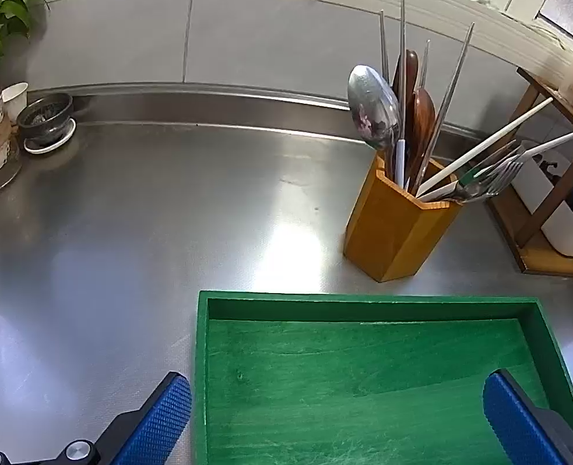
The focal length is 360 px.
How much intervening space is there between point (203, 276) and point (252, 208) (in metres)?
0.098

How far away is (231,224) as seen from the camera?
13.90 inches

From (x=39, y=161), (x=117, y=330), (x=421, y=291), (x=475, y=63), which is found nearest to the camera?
(x=117, y=330)

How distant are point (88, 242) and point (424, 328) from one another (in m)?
0.323

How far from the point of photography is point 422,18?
37.8 cm

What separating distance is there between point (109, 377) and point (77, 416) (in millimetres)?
41

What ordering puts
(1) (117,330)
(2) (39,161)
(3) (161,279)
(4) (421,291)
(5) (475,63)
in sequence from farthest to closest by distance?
(5) (475,63), (2) (39,161), (4) (421,291), (3) (161,279), (1) (117,330)

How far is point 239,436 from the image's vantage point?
21.0cm

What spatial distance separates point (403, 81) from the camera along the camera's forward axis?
10.32 inches

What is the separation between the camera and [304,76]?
448 millimetres

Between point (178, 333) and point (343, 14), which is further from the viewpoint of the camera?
point (343, 14)

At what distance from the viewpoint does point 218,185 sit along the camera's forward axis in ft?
1.277

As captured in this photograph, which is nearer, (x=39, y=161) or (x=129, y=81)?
(x=39, y=161)

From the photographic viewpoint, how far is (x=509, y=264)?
38.6 centimetres

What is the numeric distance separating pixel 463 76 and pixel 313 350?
1.409 ft

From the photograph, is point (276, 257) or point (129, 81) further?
point (129, 81)

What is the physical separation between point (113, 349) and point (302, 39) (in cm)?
39.7

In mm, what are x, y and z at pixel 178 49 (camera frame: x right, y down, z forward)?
(-145, -236, 406)

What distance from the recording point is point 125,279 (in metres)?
0.291

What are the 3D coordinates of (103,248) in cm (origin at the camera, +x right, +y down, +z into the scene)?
(-17.4, 1.0, 30.9)

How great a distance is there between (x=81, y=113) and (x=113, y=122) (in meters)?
0.053

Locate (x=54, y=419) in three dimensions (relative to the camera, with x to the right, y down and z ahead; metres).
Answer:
(-0.179, 0.128, 0.199)

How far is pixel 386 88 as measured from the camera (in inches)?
9.79
